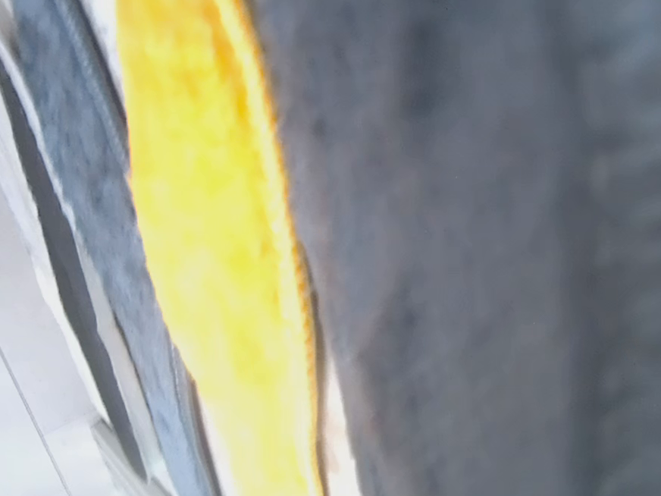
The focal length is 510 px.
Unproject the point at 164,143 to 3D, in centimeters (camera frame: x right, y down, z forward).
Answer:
(-4.0, -2.3, 13.4)

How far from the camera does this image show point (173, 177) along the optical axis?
137 millimetres

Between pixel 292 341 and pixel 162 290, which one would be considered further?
pixel 162 290

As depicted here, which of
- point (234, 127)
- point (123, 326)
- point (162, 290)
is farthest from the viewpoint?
point (123, 326)

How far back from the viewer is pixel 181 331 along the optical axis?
177 millimetres

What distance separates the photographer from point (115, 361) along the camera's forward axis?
11.10 inches

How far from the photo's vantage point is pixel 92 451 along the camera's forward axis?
1.853 ft

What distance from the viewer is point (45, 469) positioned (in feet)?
1.775

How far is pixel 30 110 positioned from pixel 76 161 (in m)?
0.056

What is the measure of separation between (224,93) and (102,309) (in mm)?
194

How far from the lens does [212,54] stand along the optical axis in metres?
0.105

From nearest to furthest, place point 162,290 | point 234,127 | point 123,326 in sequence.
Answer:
point 234,127 < point 162,290 < point 123,326

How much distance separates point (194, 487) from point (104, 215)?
0.140 m

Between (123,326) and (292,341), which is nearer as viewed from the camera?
(292,341)

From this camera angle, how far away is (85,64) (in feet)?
0.569

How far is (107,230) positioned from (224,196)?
0.112 meters

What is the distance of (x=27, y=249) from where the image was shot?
488 millimetres

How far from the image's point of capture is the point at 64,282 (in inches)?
12.28

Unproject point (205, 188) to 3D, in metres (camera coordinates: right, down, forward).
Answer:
(-0.028, -0.012, 0.126)

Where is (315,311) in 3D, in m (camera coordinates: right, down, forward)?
(-0.003, 0.014, 0.114)

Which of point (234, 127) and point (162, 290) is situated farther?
point (162, 290)

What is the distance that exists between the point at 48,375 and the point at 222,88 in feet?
1.686

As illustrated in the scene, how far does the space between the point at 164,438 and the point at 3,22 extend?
0.192m
